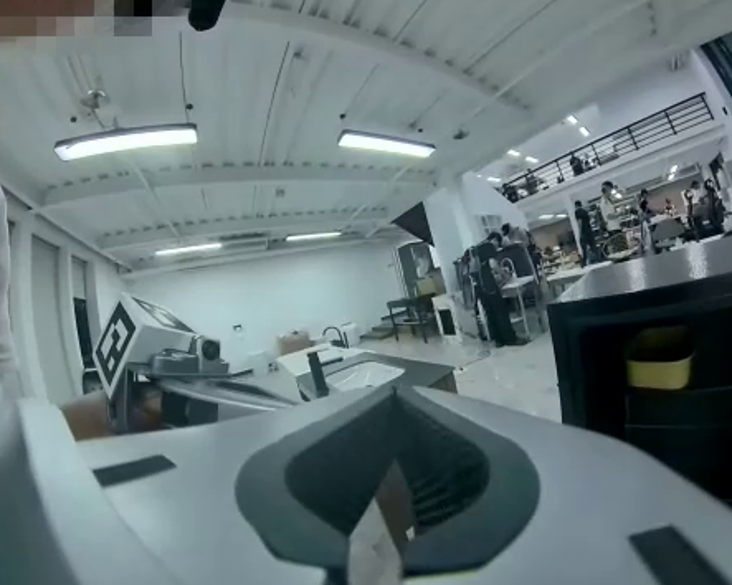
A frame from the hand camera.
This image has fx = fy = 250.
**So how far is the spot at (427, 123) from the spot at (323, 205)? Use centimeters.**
263.8 centimeters

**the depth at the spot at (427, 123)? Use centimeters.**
255.6 centimeters

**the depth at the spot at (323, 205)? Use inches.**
182.8 inches

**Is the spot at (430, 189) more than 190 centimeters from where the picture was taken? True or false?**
True

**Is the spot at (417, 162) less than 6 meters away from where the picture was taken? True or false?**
True

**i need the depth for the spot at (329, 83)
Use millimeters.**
1751 millimeters

